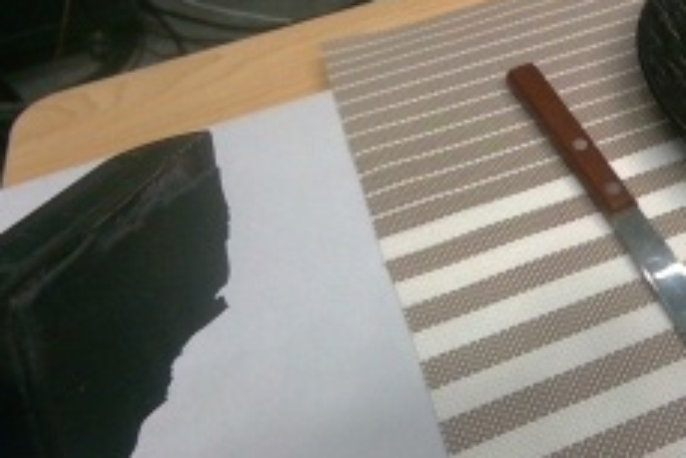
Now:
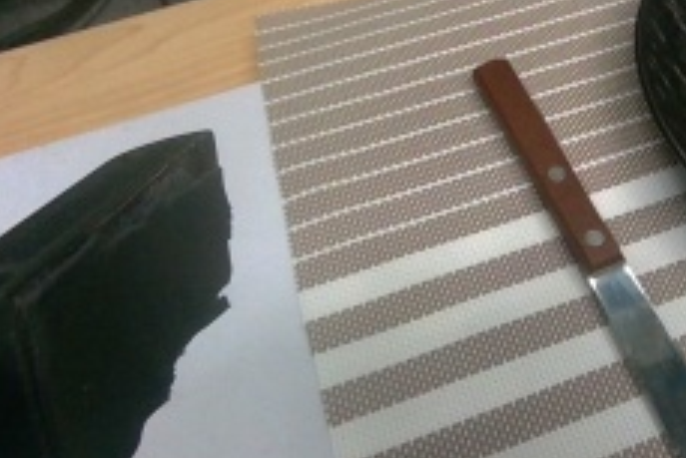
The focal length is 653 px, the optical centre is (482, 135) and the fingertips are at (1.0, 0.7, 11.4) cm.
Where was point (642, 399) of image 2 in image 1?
[658, 305]
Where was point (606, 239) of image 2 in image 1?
[622, 190]
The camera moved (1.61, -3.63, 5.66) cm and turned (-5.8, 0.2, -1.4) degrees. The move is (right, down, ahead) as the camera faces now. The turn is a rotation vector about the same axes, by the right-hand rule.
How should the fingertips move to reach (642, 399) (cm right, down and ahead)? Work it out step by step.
In image 1: (658, 305)
Lens distortion: small
With the camera's turn undone = (658, 305) rotated by (5.8, -0.2, 1.4) degrees = (649, 240)
Shift in y = 240 - 399 = -159 px
Pixels from centre = 240 - 135 = 105 px
Depth = (focal length * move down - pixels from centre * move ahead) / shift = (653 * (-3.63) - 105 * 5.66) / (-159) = (-2370.39 - 594.3) / (-159) = -2964.69 / (-159) = 18.6 cm
Right of the camera = (x - centre x) * depth / focal length = (642 - 482) * 18.6 / 653 = 4.6 cm
Down from the camera = (y - centre y) * depth / focal length = (399 - 135) * 18.6 / 653 = 7.5 cm
From the fingertips = (right, down, depth) - fingertips = (4.6, 7.5, 18.6) - (1.0, 0.7, 11.4) = (3.6, 6.8, 7.2) cm
Would the fingertips close on that exact spot? no
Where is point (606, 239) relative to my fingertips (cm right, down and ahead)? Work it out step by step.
In image 1: (622, 190)
Lens distortion: small
With the camera's turn undone = (622, 190) rotated by (5.8, -0.2, 1.4) degrees = (619, 127)
Shift in y = 127 - 239 = -112 px
Pixels from centre = 127 - 135 = -8 px
Depth = (focal length * move down - pixels from centre * move ahead) / shift = (653 * (-3.63) - (-8) * 5.66) / (-112) = (-2370.39 - (-45.28)) / (-112) = -2325.11 / (-112) = 20.8 cm
Right of the camera = (x - centre x) * depth / focal length = (606 - 482) * 20.8 / 653 = 3.9 cm
Down from the camera = (y - centre y) * depth / focal length = (239 - 135) * 20.8 / 653 = 3.3 cm
From the fingertips = (right, down, depth) - fingertips = (3.9, 3.3, 20.8) - (1.0, 0.7, 11.4) = (2.9, 2.6, 9.4) cm
Would the fingertips close on that exact spot? no
